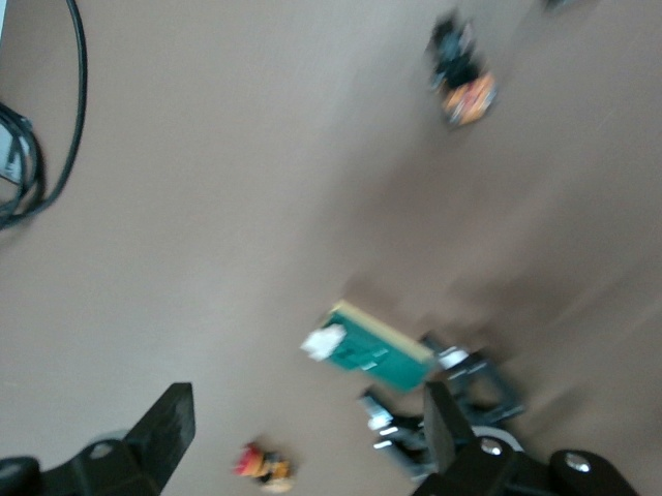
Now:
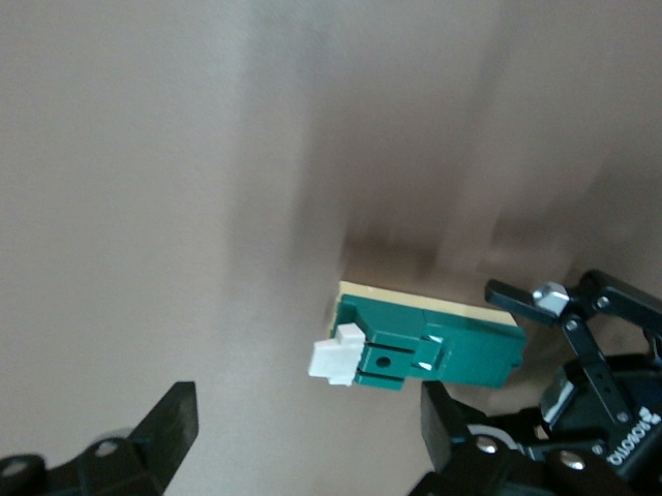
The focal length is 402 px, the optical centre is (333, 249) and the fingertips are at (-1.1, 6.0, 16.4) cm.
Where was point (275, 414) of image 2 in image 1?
[268, 365]
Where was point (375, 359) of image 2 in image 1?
[344, 349]
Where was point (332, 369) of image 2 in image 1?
[314, 348]
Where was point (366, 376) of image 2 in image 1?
[333, 358]
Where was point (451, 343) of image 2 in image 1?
[389, 356]
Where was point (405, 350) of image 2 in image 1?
[362, 350]
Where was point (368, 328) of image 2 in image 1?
[347, 331]
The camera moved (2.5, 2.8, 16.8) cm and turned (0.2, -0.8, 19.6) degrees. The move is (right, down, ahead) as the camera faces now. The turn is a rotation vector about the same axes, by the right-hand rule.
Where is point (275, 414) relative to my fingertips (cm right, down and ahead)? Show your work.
Match in image 1: (268, 365)
Lens distortion: small
Corrected for the turn = (268, 365) rotated by (-0.2, 0.8, -19.6) degrees = (316, 380)
Shift in x = 316 - 275 = 41 px
Pixels from centre = 316 - 333 = -17 px
Depth = (focal length * move right - pixels from centre * move ahead) / shift = (402 * 2.5 - (-17) * 16.8) / 41 = (1005 - (-285.6)) / 41 = 1290.6 / 41 = 31.5 cm
Right of the camera ≈ -4.6 cm
Down from the camera ≈ 13.1 cm
From the fingertips = (right, down, depth) - fingertips = (-4.6, 13.1, 31.5) - (-1.1, 6.0, 16.4) = (-3.5, 7.1, 15.1) cm
Between the fingers? no
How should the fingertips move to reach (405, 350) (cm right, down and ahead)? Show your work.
Match in image 1: (362, 350)
Lens distortion: small, but the point shifts too little to triangulate reliably
Depth by eye ≈ 23.1 cm
Right of the camera = (x - centre x) * depth / focal length = (405 - 333) * 23.1 / 402 = 4.1 cm
Down from the camera = (y - centre y) * depth / focal length = (350 - 249) * 23.1 / 402 = 5.8 cm
From the fingertips = (right, down, depth) - fingertips = (4.1, 5.8, 23.1) - (-1.1, 6.0, 16.4) = (5.2, -0.2, 6.7) cm
Between the fingers? no
